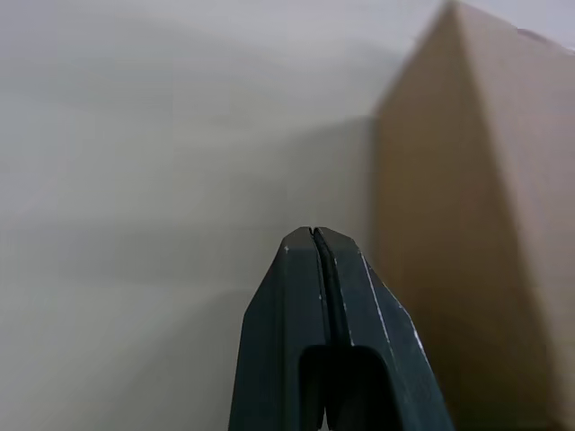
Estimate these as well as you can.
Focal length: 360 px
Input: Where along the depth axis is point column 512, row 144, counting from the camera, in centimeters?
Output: About 8.6 cm
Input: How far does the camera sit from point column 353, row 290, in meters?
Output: About 0.064 m
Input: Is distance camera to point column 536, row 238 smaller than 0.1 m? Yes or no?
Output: Yes
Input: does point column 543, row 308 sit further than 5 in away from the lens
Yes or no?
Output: No
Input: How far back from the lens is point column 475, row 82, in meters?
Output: About 0.096 m
